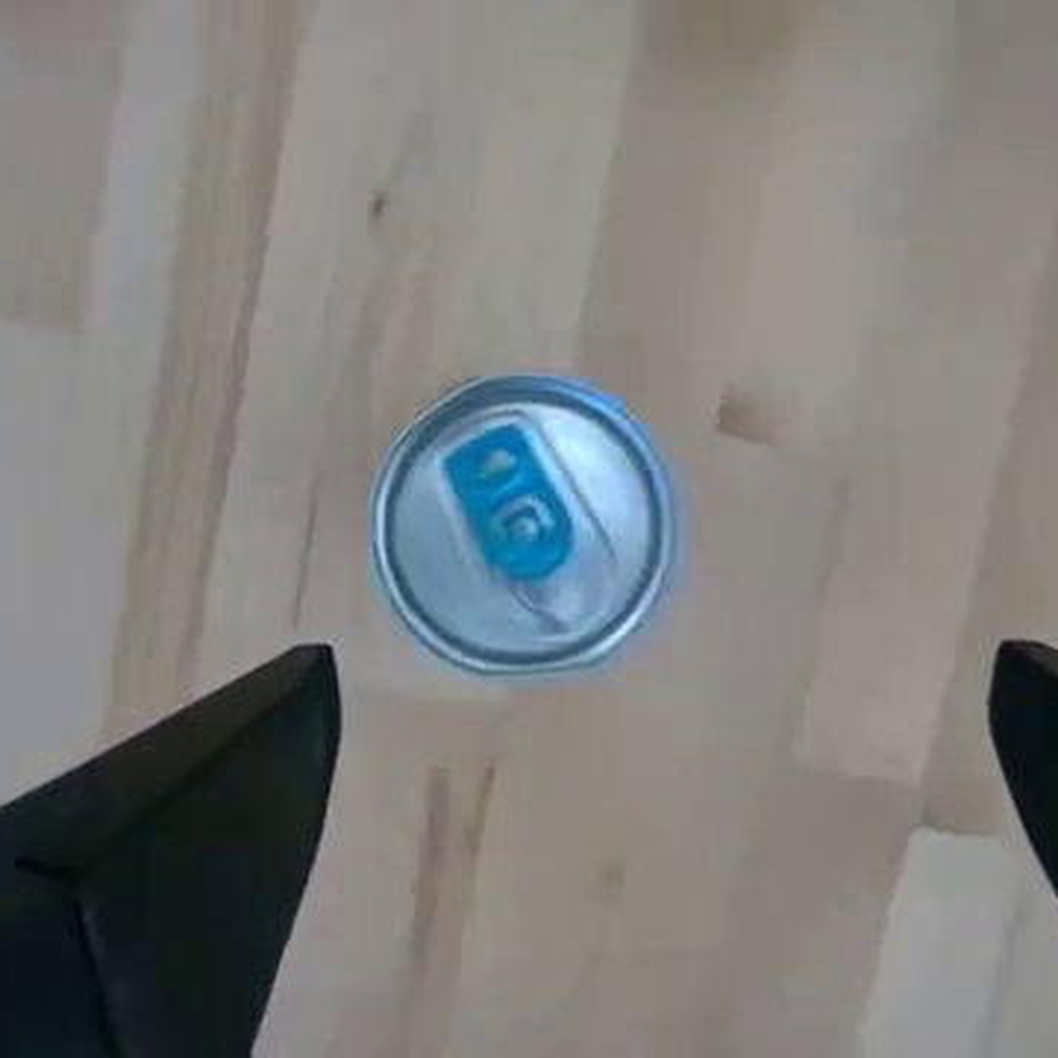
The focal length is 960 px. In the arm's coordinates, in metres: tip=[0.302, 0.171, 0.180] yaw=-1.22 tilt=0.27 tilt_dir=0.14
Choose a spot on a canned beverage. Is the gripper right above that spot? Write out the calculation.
Canned beverage: pixel (524, 504)
Going straight down, the gripper lands at: (576, 534)
Error right in the image ≈ -0.016 m
Error up in the image ≈ 0.009 m
Image right, in the arm's axes = (cos(yaw), sin(yaw)) = (cos(-1.22), sin(-1.22)) = (0.344, -0.939)
Image up, in the arm's axes = (-sin(yaw), cos(yaw)) = (0.939, 0.344)
Move = error right × image right + error up × image up = -0.016 × (0.344, -0.939) + 0.009 × (0.939, 0.344) = (0.003, 0.018) m
Target = tip + move = (0.302, 0.171) + (0.003, 0.018) = (0.305, 0.189) m
Distance to move = √(0.003² + 0.018²) = 0.018 m
Lined up (within 0.02 m)? 0.018 < 0.02, so yes
